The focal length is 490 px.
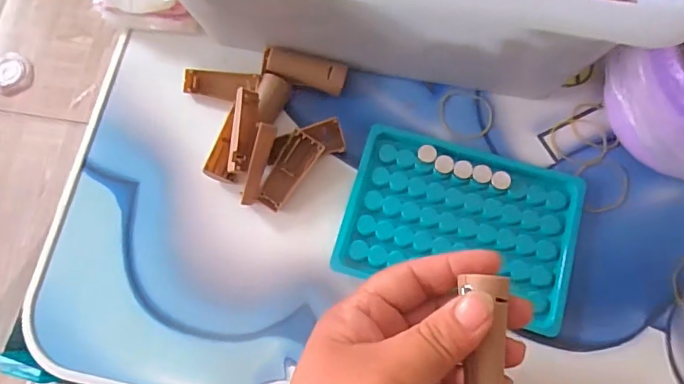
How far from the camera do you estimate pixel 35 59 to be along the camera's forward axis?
39.09 inches

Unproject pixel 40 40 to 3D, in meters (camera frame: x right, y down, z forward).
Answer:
(-0.620, -0.312, 0.999)

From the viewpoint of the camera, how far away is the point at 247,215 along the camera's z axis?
0.30m

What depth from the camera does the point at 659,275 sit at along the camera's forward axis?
10.98 inches

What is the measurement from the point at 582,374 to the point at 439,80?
193 mm

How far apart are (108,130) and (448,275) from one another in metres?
0.23

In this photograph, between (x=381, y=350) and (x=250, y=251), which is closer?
(x=381, y=350)

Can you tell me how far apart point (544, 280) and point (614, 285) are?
0.04m

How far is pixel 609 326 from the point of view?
274 mm

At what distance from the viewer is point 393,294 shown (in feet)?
0.74

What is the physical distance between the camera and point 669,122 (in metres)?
0.24

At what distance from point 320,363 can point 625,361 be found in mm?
184

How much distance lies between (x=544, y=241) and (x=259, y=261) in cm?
16.8

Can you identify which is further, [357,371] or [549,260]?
[549,260]

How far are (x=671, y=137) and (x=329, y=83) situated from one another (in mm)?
188

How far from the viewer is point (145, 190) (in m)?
0.30

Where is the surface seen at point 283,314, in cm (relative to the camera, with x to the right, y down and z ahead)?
(-3.4, 7.1, 28.2)

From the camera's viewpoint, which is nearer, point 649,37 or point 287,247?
point 649,37

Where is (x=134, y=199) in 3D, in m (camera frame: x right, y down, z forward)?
(-0.129, 0.004, 0.303)

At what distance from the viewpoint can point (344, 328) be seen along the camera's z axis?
21.2cm

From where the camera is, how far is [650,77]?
9.32 inches
